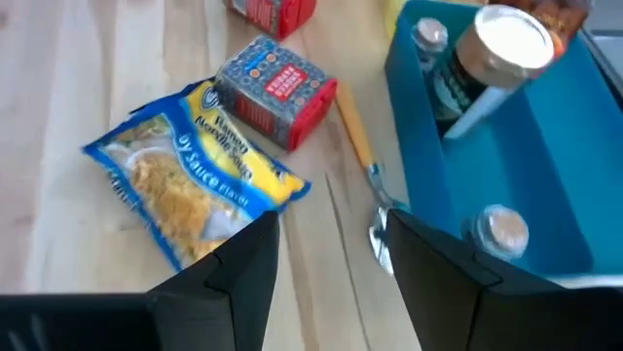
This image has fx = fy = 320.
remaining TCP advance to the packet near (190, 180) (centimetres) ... 11.2
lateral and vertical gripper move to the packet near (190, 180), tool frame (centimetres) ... left by 9.5, down by 2.7
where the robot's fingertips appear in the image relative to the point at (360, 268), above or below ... above
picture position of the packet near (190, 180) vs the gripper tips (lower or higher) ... higher
